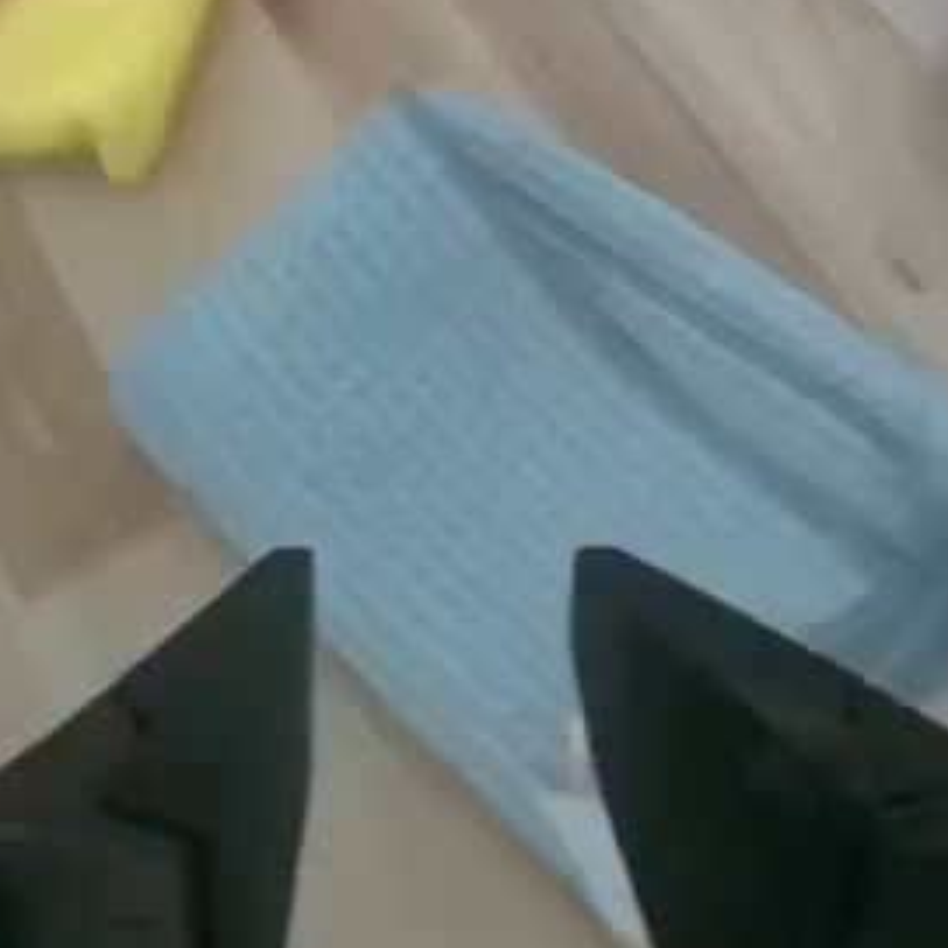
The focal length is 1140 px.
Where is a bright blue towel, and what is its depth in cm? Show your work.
Pixel: (484, 372)
Endpoints: (369, 683), (774, 278)
Size in the image = √((774 − 369)² + (683 − 278)²) = 573 px
Physical size ≈ 13.4 cm
Distance from the camera = focal length × physical size ÷ size in the image = 1140 × 13.4 ÷ 573 = 26.7 cm
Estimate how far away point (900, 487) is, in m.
0.252
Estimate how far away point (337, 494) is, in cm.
27.8
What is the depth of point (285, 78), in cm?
31.5
